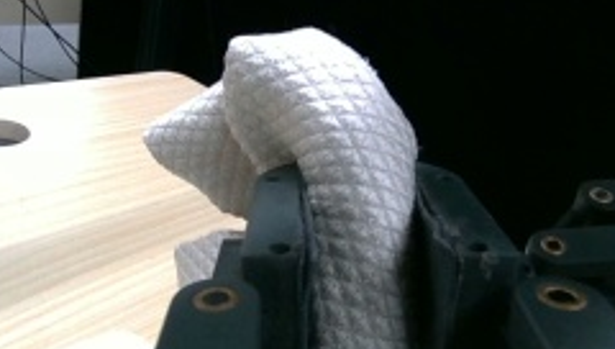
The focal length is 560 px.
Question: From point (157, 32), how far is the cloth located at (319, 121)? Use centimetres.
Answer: 149.1 centimetres.

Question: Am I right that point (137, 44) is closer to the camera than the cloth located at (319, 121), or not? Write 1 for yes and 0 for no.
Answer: 0

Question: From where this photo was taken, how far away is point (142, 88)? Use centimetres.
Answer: 60.7 centimetres.

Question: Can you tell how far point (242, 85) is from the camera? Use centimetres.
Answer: 9.8 centimetres.

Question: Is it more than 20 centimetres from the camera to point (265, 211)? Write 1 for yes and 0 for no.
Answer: 0

